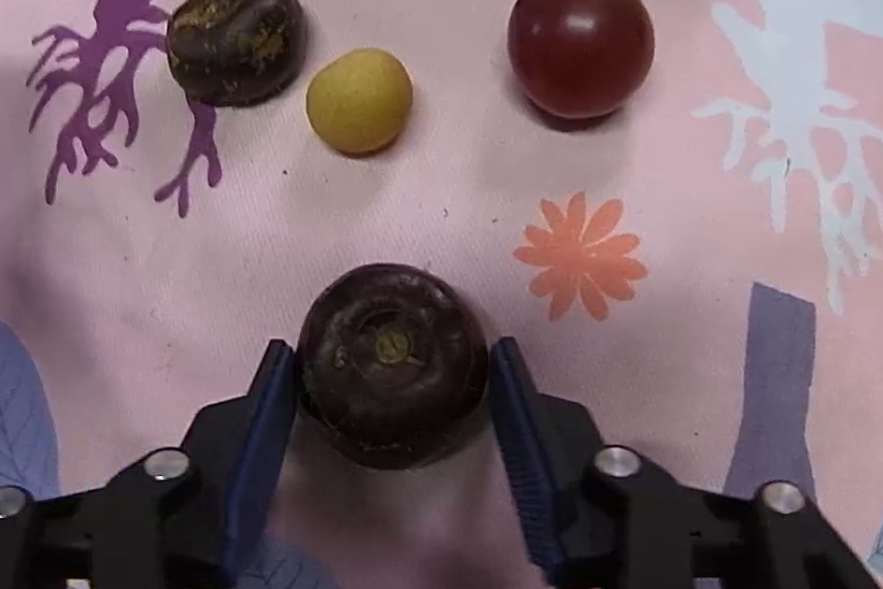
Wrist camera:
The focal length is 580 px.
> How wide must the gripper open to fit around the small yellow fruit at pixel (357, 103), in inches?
About 1.1 inches across.
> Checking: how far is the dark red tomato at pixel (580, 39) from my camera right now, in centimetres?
Close to 13.0 centimetres.
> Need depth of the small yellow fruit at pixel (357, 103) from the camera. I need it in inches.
5.5 inches, roughly.
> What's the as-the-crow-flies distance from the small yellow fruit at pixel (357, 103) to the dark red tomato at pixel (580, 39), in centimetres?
About 5.7 centimetres apart.
